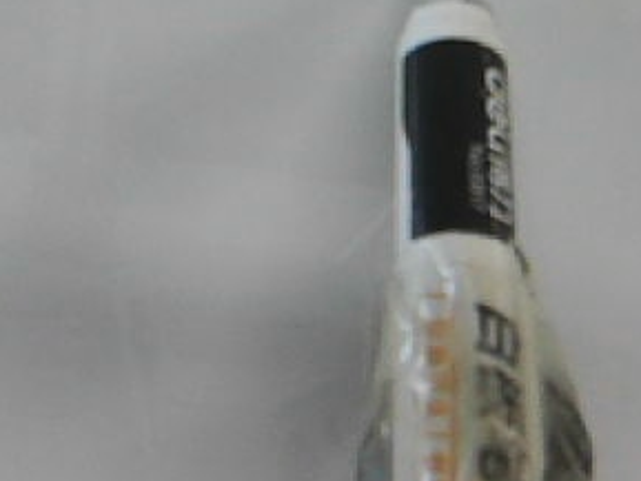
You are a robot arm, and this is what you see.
Prompt: What's the z-distance of pixel (60, 76) from the camera in millimeters? Format: JSON
Response: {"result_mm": 192}

Prompt: If you measured from the camera, would the whiteboard at (12, 147) or pixel (504, 171) be closer? Format: JSON
Response: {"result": "pixel (504, 171)"}

Prompt: What's the camera depth reading for the marker at (460, 258) in millimeters? Format: JSON
Response: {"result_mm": 125}

Prompt: farther from camera: pixel (307, 353) or pixel (411, 147)? Format: JSON
Response: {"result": "pixel (307, 353)"}

Prompt: If you measured straight from the whiteboard at (12, 147) to the marker at (460, 258) with a ruler, what would you get in millimeters? Format: JSON
Response: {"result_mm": 105}

Prompt: How distant is pixel (411, 147) from pixel (504, 171) in millimeters? Format: JSON
Response: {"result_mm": 12}

Prompt: How much is the distance from pixel (276, 417) to pixel (249, 202) in millimeters? Format: JSON
Response: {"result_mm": 53}

